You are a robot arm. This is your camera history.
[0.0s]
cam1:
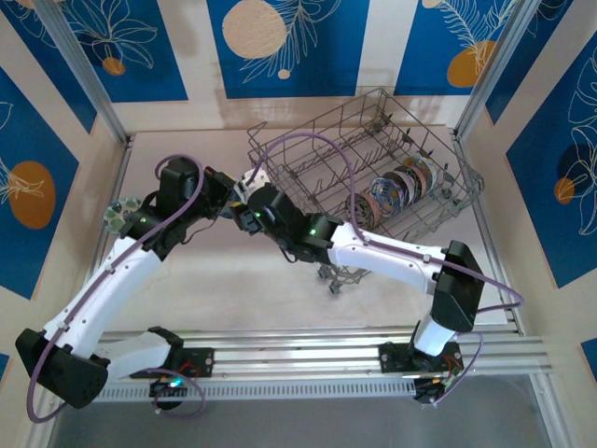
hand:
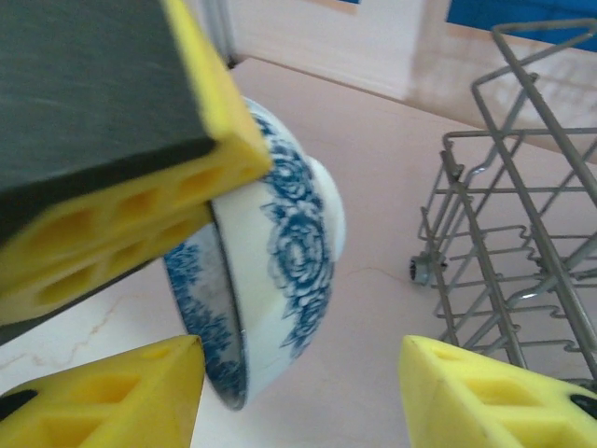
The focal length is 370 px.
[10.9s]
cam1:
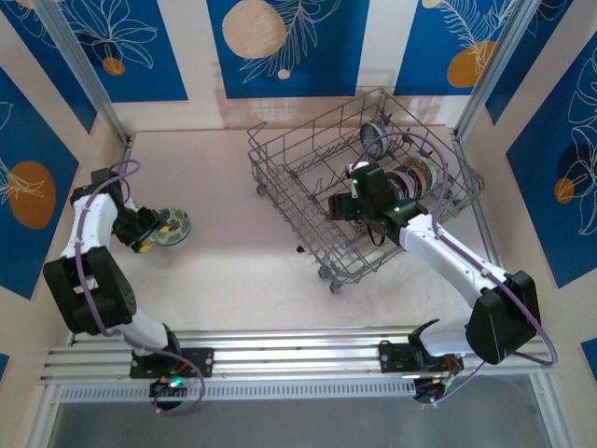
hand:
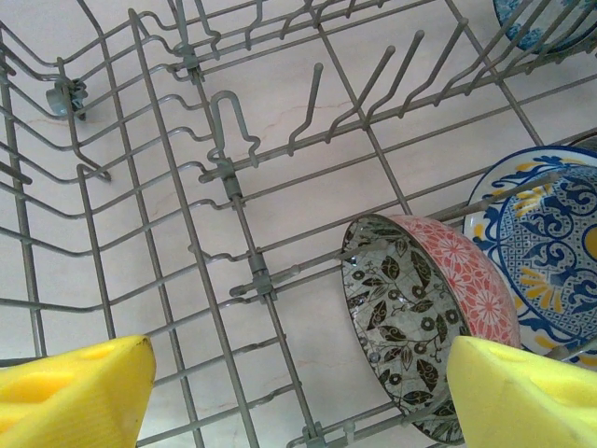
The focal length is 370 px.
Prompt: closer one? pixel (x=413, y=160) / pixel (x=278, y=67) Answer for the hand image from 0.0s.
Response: pixel (x=413, y=160)

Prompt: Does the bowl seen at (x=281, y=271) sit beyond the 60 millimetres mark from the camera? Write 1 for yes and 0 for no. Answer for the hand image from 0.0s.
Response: 1

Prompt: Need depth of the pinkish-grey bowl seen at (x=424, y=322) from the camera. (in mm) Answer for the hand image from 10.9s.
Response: 232 millimetres

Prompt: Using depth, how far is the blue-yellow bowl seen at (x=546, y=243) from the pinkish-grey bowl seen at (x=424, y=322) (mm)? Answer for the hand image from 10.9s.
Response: 94 millimetres

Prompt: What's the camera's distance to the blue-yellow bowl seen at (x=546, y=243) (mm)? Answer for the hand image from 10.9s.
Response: 234 millimetres

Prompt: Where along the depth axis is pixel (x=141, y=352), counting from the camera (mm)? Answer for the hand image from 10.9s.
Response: 88 millimetres

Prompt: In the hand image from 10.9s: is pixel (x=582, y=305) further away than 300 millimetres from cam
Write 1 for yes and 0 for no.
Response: 0

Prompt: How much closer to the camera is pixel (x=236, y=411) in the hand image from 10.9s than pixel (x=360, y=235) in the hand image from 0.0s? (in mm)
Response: 215 millimetres

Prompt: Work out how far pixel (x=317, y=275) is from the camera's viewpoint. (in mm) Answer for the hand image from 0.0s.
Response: 104 millimetres

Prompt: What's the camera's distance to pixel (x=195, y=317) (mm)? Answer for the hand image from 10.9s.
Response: 229 millimetres

